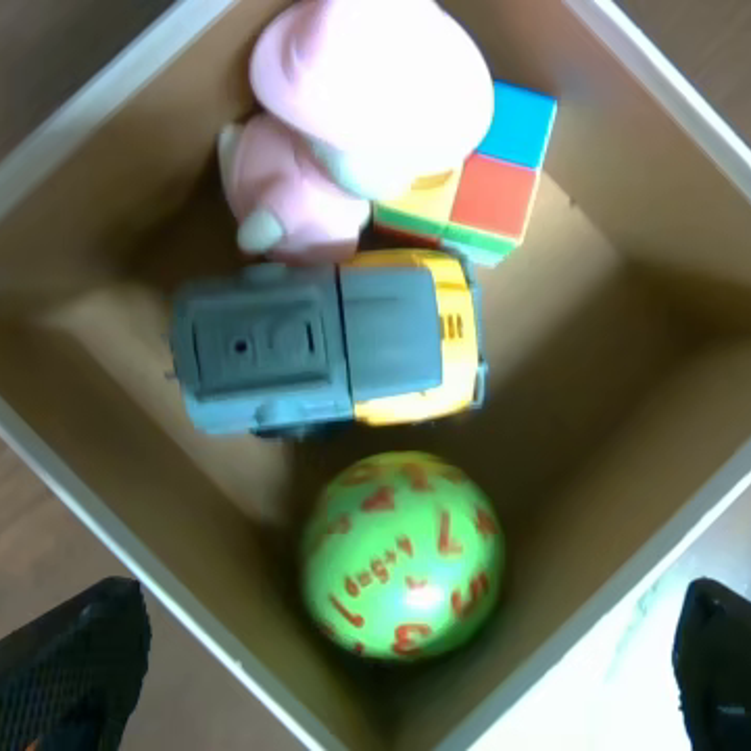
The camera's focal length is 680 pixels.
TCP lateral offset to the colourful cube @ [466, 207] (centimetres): 2.1 right
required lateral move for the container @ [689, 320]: right
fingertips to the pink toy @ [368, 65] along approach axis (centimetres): 12.0
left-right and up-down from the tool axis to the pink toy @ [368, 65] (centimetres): 0.8 left and 6.8 up
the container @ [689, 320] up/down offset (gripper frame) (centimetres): 2.6 down
